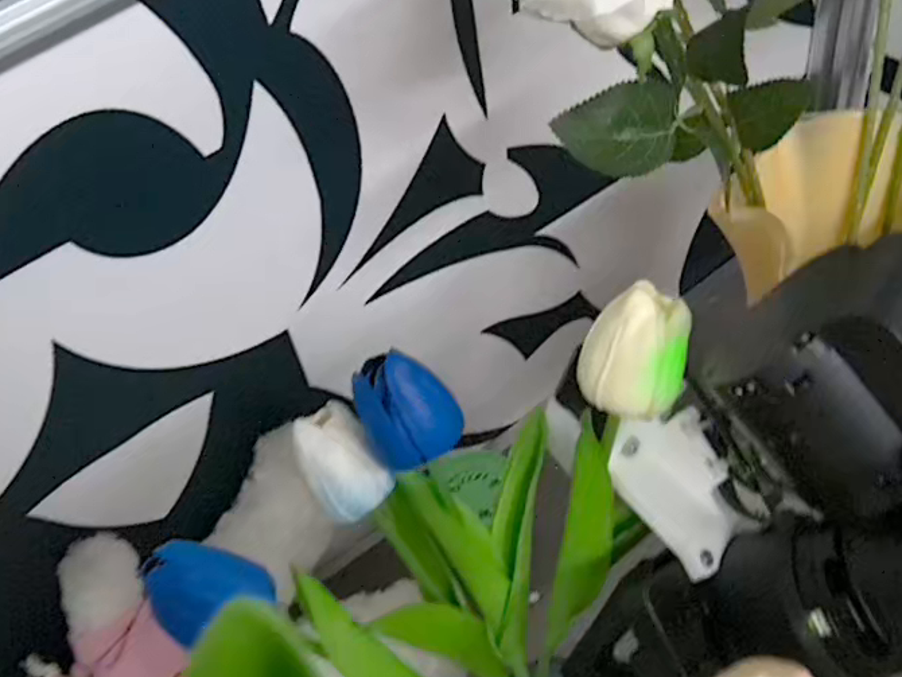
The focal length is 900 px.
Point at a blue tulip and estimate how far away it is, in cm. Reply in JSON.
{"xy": [409, 412], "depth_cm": 31.8}
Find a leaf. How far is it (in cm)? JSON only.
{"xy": [615, 127], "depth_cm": 35.8}
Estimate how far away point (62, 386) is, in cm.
47.6
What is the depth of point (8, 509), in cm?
49.1
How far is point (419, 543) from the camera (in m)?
0.358
